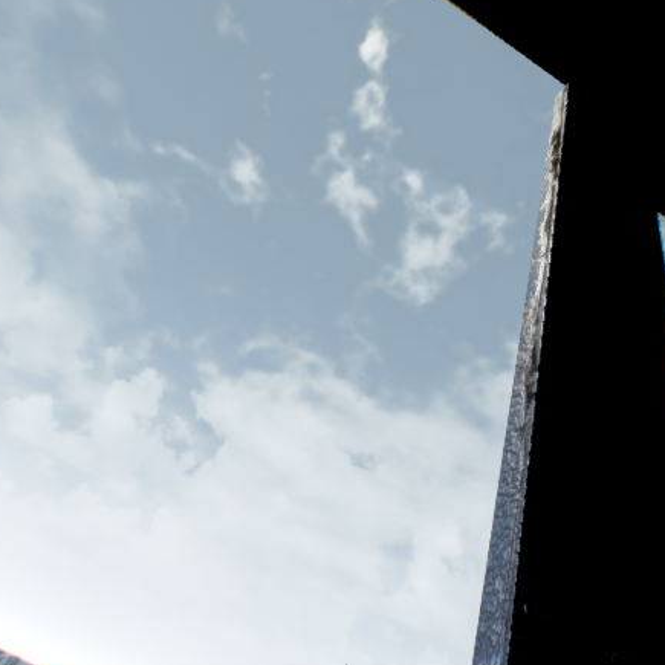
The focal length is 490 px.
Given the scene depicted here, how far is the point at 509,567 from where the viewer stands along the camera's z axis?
6.75ft

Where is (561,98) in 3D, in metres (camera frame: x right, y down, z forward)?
(2.59, -2.66, 5.09)

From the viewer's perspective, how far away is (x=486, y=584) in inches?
84.3

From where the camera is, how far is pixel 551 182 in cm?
399

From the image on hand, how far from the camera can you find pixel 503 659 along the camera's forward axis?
6.05 feet

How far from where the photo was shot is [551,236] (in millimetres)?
3411

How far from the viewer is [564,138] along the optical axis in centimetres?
436

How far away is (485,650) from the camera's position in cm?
196

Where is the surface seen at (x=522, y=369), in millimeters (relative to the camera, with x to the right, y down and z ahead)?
(1127, 191, 2807)

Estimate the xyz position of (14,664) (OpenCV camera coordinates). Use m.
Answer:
(-26.69, 27.78, 46.54)

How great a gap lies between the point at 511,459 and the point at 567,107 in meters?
4.13

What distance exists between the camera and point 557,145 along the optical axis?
14.3 ft

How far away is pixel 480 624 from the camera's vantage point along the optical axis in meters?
2.05
